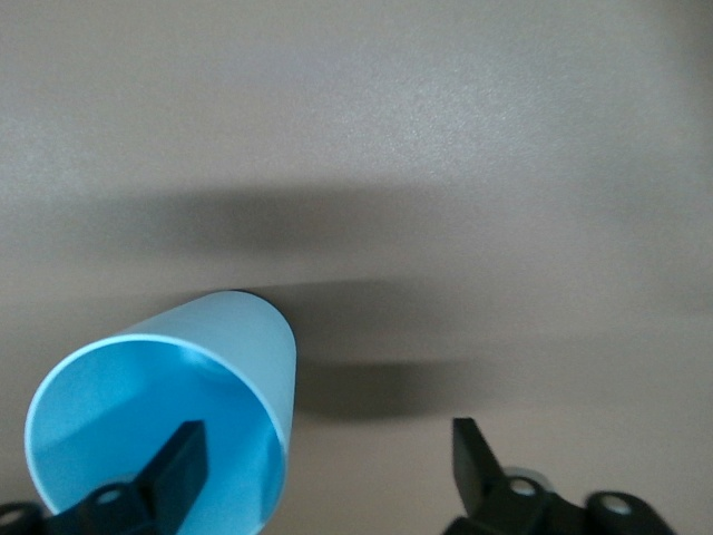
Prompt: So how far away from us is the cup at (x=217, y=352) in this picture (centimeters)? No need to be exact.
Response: Roughly 13 cm.

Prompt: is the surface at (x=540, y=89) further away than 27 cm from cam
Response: no

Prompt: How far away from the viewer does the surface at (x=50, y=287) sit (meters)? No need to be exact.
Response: Around 0.20 m.

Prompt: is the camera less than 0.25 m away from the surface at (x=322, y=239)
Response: yes

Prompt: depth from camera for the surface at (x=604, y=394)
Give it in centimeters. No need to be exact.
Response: 21 cm.

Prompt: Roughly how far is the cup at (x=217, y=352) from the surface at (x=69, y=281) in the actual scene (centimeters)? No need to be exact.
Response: Around 11 cm, point to point.

